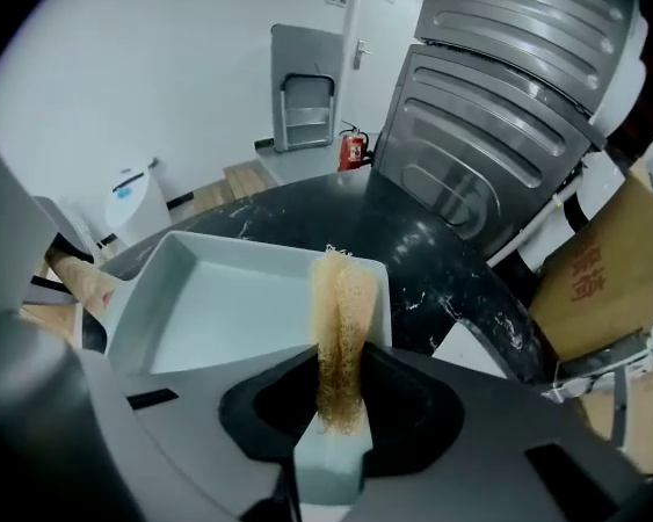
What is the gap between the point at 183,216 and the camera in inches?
53.57

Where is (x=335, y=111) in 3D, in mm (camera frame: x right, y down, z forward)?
(63, -1531, 1471)

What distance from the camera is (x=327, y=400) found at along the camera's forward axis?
90 millimetres

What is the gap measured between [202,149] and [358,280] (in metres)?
1.902

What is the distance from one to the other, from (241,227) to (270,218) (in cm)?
3.6

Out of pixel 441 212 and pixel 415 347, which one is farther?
pixel 441 212

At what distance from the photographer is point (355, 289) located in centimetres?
9.6

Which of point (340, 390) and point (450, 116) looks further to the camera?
point (450, 116)

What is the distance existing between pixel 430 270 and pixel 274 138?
179.9 cm

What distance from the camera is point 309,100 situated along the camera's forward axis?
124.9 cm

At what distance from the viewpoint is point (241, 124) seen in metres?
1.279

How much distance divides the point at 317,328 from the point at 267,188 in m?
1.493

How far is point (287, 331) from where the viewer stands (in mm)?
133

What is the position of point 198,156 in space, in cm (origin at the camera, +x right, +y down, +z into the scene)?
(-117.2, -93.1, 127.2)

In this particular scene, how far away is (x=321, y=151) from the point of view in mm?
1633

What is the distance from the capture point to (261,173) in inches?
58.16

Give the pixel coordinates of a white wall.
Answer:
(146, 66)

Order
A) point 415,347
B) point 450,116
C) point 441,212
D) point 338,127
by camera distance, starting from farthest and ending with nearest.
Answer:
point 338,127, point 441,212, point 450,116, point 415,347
